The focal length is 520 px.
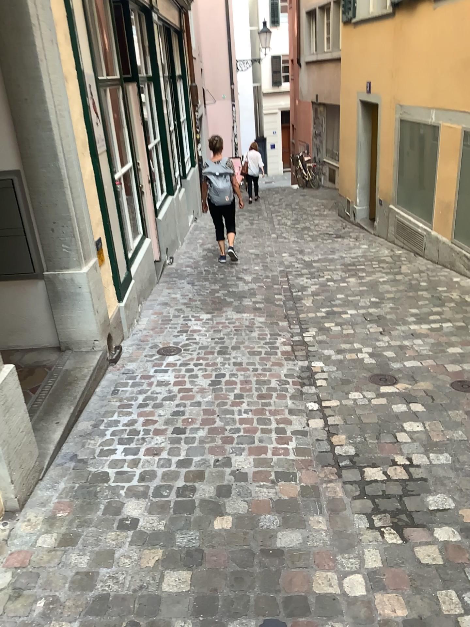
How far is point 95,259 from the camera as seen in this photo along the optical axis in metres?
3.52

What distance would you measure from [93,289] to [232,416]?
1.26 meters

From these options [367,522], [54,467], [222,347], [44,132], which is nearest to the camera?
[367,522]

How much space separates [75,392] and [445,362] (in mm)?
2502

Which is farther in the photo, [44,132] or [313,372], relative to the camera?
[313,372]

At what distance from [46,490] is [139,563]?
67 cm

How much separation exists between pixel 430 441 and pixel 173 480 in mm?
1327

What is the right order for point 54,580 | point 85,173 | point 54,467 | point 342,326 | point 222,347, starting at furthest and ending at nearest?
point 342,326
point 222,347
point 85,173
point 54,467
point 54,580

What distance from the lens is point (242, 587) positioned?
72.6 inches

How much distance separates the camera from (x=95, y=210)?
3594 mm

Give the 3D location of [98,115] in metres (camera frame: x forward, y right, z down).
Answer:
(3.57, -0.93, -1.31)

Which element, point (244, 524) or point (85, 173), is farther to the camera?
point (85, 173)

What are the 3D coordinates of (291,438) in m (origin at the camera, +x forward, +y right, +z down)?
(2.81, 0.31, 0.71)

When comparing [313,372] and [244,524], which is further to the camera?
[313,372]

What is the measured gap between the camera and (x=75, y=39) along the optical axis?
3359mm

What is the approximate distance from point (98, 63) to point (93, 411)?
235cm

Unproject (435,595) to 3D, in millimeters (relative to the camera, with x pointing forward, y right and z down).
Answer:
(1795, 697, 996)

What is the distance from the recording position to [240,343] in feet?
13.7

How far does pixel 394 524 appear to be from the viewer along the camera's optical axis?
6.98 ft

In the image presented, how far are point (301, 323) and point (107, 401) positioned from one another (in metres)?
1.97

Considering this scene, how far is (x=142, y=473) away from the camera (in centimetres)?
252

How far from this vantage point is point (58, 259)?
11.0 feet

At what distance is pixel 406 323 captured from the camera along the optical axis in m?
4.47
